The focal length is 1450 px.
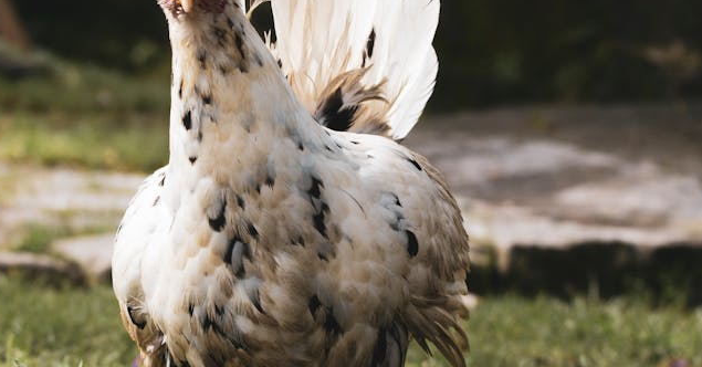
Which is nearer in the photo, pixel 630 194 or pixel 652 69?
pixel 630 194

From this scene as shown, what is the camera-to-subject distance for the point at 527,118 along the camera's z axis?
8520 millimetres

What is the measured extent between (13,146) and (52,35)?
4.52m

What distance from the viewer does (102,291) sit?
216 inches

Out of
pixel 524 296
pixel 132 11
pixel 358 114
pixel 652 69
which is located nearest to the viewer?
pixel 358 114

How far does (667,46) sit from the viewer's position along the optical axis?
32.3 ft

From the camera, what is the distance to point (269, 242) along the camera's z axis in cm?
282

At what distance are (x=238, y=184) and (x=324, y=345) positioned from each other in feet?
1.21

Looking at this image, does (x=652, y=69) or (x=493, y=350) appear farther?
(x=652, y=69)

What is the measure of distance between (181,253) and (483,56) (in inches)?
317

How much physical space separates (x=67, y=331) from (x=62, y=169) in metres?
3.63

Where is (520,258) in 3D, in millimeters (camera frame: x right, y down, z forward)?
(682, 303, 5919)

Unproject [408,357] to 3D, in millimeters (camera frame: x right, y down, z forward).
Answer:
(191, 580, 4836)

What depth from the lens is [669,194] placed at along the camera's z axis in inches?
260

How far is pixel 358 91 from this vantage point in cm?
378

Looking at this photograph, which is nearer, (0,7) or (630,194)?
(630,194)

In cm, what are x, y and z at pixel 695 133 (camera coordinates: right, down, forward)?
(183, -27, 788)

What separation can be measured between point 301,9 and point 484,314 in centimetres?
202

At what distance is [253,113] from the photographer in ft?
9.42

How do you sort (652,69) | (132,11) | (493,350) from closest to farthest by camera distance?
(493,350) → (652,69) → (132,11)

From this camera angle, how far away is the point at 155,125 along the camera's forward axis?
9791 millimetres

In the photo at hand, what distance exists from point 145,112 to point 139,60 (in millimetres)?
2016

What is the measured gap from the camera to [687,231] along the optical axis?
20.1ft
